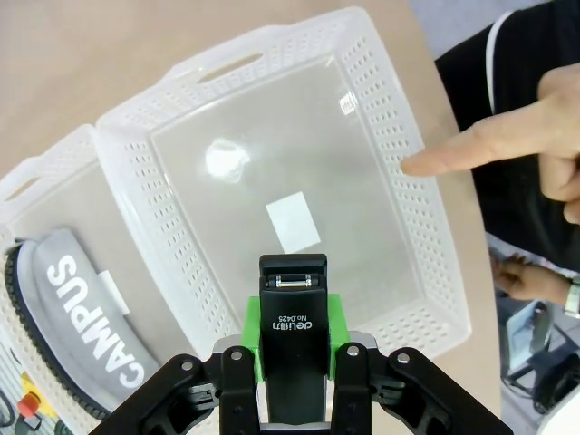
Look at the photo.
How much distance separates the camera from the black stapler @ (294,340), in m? approx. 0.120 meters
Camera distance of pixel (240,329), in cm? approx. 31.3 centimeters
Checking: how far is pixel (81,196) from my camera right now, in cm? approx. 28.1 centimeters
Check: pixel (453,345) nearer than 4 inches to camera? no
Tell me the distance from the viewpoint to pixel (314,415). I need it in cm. approx. 12.3 centimeters
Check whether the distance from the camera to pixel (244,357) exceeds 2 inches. yes
